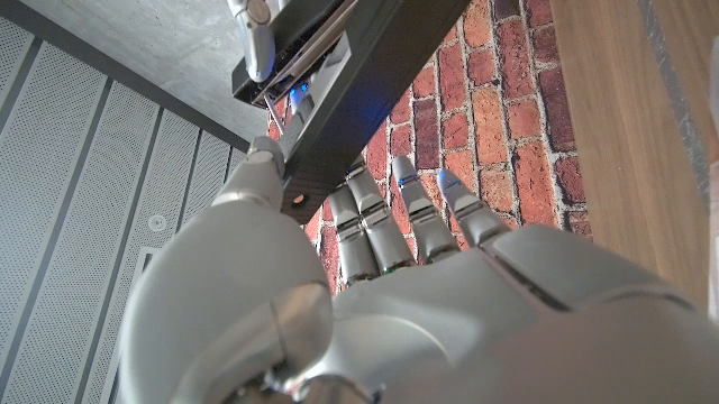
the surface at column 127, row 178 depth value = 108 cm
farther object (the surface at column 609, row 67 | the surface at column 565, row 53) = the surface at column 565, row 53
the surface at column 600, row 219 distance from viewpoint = 41 cm
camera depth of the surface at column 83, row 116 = 98 cm
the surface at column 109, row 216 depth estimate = 102 cm
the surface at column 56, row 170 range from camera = 91 cm
